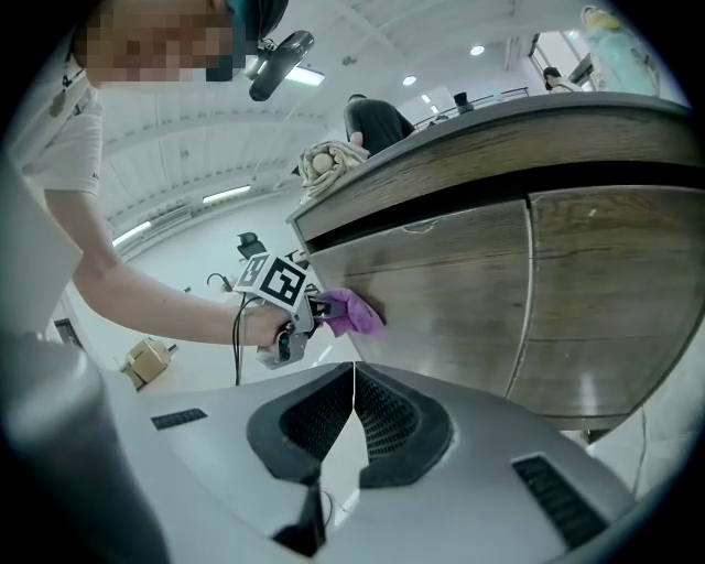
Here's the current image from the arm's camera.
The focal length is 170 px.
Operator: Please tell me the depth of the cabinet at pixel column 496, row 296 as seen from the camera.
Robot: ~176 millimeters.
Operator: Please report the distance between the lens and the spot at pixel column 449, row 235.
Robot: ~179 millimeters.
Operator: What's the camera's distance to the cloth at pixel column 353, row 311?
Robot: ~324 millimeters.
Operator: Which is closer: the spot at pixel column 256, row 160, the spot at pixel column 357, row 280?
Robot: The spot at pixel column 357, row 280.
